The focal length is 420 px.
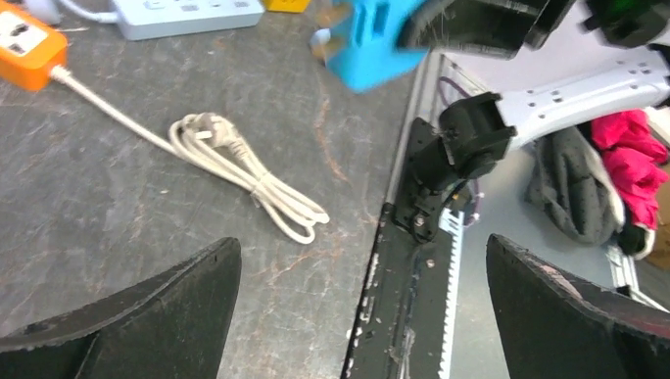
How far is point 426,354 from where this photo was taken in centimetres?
46.6

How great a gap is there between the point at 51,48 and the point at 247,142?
0.615 feet

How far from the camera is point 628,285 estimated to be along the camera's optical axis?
2.406 ft

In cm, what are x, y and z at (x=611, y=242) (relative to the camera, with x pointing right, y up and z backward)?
(55.4, -10.6, -80.2)

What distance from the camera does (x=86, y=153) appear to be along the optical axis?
1.260 feet

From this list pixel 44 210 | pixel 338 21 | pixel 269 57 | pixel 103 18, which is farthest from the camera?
pixel 269 57

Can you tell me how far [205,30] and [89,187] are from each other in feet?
0.772

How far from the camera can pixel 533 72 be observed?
29.32 inches

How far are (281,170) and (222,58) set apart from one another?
154mm

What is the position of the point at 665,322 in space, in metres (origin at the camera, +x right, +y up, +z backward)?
(0.058, -0.024, -0.070)

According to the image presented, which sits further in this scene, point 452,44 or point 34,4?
point 34,4

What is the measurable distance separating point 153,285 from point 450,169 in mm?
469

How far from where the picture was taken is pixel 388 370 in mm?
435

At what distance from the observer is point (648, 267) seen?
251.1 centimetres

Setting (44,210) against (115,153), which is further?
(115,153)

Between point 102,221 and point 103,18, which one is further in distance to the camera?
point 103,18

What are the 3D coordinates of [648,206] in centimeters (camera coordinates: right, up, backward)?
(60.1, -3.2, -76.0)

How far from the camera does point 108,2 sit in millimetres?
463

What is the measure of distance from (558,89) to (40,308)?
0.534 metres

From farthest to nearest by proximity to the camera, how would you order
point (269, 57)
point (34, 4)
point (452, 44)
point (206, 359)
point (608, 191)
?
point (608, 191), point (269, 57), point (34, 4), point (452, 44), point (206, 359)

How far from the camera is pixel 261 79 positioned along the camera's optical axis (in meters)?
0.524

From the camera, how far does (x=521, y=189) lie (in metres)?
0.716

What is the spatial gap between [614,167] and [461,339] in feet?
1.593
